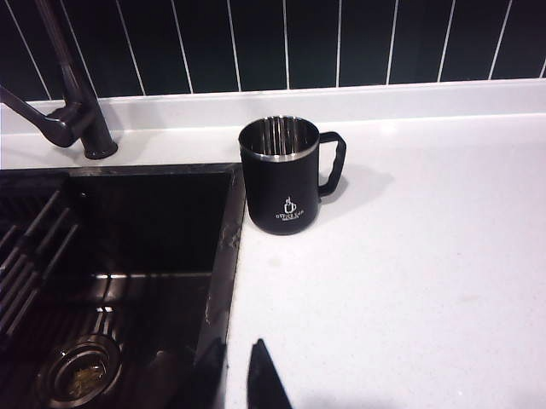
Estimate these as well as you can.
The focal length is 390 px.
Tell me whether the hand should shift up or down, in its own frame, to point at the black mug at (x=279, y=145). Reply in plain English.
Move down.
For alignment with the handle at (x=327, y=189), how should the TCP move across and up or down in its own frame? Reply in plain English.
Move 60 mm right and 144 mm down.
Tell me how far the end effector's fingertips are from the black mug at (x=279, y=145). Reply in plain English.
About 366 mm straight-line.
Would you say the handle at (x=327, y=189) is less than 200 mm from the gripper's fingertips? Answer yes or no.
No.
